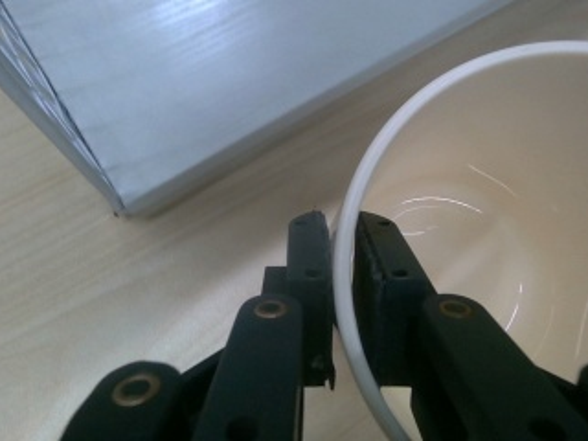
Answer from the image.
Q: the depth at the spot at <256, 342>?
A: 63mm
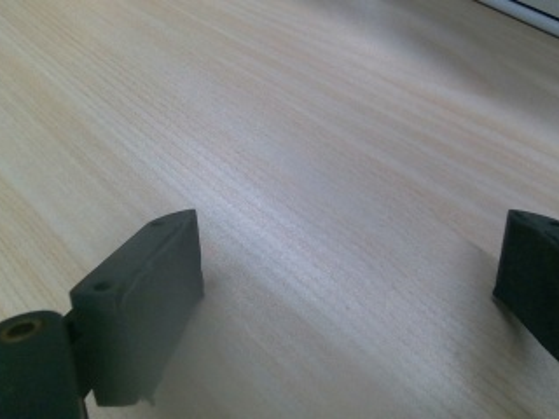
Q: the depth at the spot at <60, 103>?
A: 142mm
